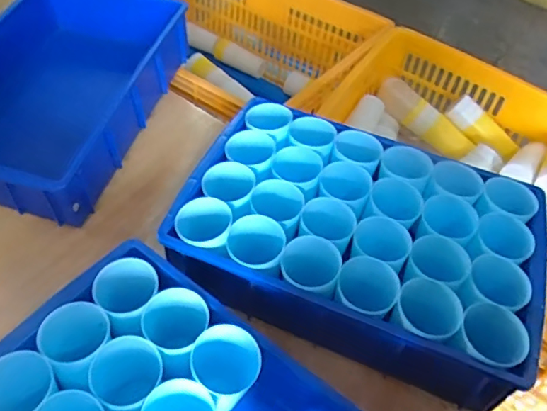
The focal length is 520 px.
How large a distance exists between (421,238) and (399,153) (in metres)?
0.128

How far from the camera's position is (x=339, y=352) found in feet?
1.966

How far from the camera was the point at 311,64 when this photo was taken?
1225 mm

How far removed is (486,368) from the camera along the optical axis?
0.508 m

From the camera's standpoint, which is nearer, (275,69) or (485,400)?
(485,400)

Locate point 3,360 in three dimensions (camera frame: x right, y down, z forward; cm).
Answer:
(-23.6, 13.5, 45.5)

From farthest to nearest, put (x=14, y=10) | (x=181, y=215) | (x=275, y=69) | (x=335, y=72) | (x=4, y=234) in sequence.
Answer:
1. (x=275, y=69)
2. (x=335, y=72)
3. (x=14, y=10)
4. (x=4, y=234)
5. (x=181, y=215)

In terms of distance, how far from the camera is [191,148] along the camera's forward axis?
2.598 ft

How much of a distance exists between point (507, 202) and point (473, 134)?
16.37 inches

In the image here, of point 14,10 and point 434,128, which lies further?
point 434,128

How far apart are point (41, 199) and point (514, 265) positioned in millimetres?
551

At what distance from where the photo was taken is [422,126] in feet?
3.342

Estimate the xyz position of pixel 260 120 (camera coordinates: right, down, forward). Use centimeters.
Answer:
(-1.7, -11.6, 69.6)

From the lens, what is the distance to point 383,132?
103.8 cm

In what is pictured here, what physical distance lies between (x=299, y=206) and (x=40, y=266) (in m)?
0.332

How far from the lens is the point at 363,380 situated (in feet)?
1.952

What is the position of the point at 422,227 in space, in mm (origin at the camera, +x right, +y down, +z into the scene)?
(169, 24, 598)

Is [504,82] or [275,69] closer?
[504,82]

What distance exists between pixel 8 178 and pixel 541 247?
2.054 ft

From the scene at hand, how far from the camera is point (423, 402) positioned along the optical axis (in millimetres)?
583

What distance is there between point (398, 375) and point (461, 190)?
22.6 centimetres

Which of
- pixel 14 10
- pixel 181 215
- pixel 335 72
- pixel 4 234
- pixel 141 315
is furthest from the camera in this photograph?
pixel 335 72

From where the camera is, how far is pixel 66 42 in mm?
833
